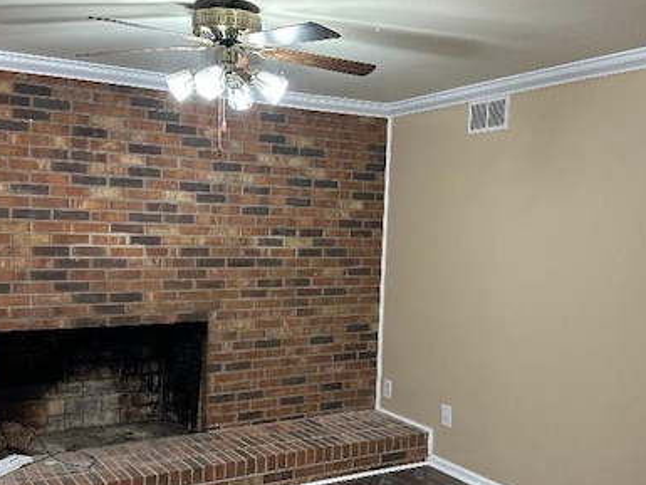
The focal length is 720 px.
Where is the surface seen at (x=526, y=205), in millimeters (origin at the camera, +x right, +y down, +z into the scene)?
(1063, -191, 3765)

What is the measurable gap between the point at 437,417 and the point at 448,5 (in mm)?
2607

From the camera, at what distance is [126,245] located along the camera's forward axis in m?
3.99

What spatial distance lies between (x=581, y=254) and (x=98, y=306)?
8.31 ft

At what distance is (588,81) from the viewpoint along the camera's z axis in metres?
3.44

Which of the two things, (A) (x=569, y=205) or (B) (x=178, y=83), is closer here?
(B) (x=178, y=83)

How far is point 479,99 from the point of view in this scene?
13.3 feet

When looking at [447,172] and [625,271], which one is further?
[447,172]

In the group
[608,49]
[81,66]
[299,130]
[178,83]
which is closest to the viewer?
[178,83]

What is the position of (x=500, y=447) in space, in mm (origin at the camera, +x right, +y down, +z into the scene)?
(976, 1123, 3886)

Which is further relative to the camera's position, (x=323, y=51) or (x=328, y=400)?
(x=328, y=400)

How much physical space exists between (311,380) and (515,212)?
171 centimetres

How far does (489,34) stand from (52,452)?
3.05 m

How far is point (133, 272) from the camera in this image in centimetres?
401

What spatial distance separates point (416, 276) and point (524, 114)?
4.09 ft

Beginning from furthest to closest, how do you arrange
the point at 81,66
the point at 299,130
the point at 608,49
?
the point at 299,130 > the point at 81,66 > the point at 608,49

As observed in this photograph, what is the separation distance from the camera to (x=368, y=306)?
482 centimetres

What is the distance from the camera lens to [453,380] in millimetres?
4213

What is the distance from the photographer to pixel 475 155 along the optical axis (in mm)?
4092

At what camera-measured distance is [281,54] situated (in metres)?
2.54

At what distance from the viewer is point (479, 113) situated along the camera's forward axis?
13.3ft

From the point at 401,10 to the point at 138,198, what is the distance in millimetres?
1964

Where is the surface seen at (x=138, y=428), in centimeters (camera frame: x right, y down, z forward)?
(-112, 114, 435)
